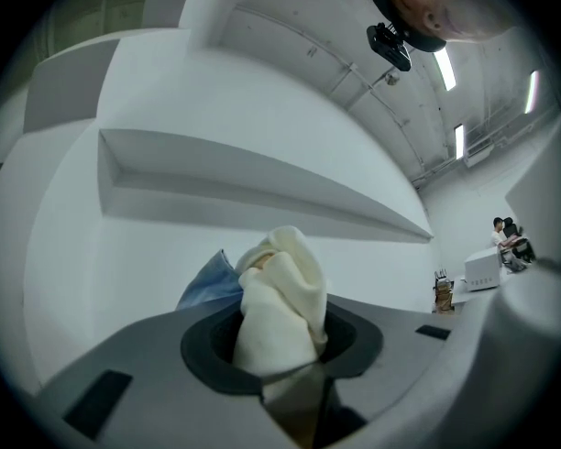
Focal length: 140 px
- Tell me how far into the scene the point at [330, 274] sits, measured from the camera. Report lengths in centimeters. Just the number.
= 50
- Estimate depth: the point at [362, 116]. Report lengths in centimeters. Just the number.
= 133
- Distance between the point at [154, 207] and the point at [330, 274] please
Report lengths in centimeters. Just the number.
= 62
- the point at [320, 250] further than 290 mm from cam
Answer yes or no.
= Yes.
